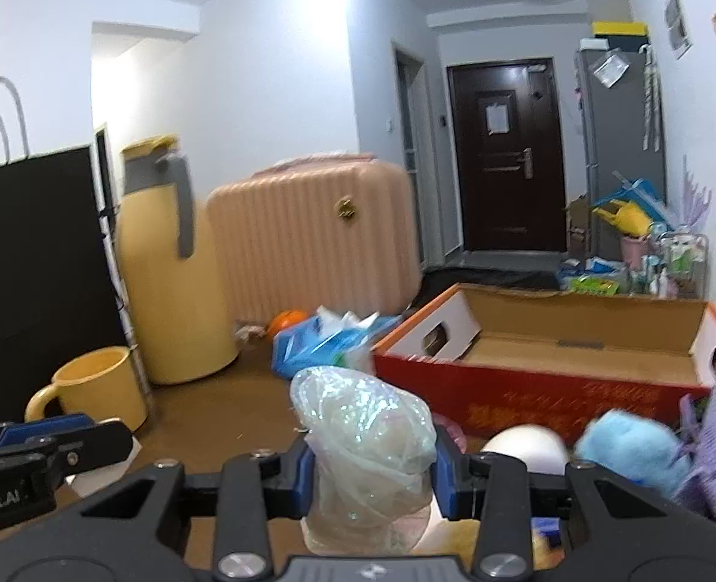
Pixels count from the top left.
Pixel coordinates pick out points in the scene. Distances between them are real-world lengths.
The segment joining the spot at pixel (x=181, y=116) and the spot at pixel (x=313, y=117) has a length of 1.4 meters.
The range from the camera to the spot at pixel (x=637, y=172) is 2.5 meters.
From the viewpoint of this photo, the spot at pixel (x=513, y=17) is 3.8 meters away.
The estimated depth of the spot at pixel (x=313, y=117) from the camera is 2.9 meters.
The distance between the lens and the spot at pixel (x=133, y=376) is 0.4 meters.
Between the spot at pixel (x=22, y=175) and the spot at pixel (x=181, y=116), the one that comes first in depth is the spot at pixel (x=22, y=175).
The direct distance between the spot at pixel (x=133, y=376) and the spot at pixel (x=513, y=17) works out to 4.8 meters.
